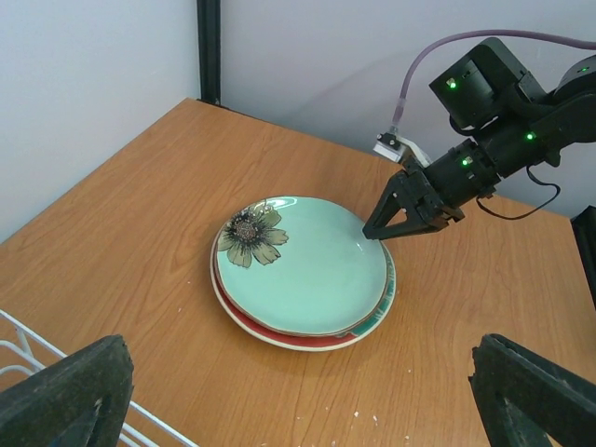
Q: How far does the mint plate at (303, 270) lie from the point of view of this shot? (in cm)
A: Estimated at 42.7 cm.
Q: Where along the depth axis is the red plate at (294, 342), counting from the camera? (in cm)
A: That's 35.2 cm.
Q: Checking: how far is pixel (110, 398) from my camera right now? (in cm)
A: It's roughly 8.5 cm from the lens.
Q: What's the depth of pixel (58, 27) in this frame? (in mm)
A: About 392 mm.
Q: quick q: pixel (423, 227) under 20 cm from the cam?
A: No
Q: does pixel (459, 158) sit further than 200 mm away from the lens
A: Yes
